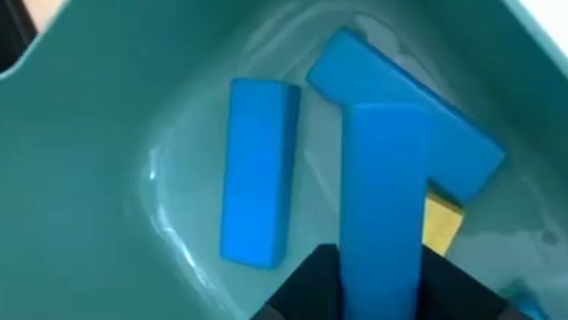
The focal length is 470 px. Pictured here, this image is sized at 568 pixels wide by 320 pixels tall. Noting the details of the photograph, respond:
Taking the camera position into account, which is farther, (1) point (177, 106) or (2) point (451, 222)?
(1) point (177, 106)

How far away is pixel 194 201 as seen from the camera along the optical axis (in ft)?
0.72

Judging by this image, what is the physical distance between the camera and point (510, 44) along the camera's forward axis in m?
0.11

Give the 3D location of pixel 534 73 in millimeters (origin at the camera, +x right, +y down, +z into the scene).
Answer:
(63, -22, 113)

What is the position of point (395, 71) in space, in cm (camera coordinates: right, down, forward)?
(4.1, -3.2, 16.9)

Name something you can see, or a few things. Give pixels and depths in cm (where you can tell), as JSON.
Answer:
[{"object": "long blue block", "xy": [382, 209], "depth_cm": 8.0}, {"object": "wider blue block", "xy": [403, 107]}, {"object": "short blue bar", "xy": [259, 170], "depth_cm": 18.9}]

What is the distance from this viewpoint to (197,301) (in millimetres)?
217

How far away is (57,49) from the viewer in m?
0.15

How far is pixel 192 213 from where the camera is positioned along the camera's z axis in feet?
0.73

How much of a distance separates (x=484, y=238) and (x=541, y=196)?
26mm

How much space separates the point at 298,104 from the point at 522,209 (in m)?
0.10

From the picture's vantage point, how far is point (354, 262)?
0.265 feet

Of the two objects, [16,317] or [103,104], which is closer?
[16,317]

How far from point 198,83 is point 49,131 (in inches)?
2.41

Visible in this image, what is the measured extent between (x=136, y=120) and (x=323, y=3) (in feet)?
0.30

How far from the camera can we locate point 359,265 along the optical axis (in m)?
0.08

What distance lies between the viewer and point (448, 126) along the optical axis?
6.37 inches

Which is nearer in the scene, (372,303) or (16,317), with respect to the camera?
(372,303)
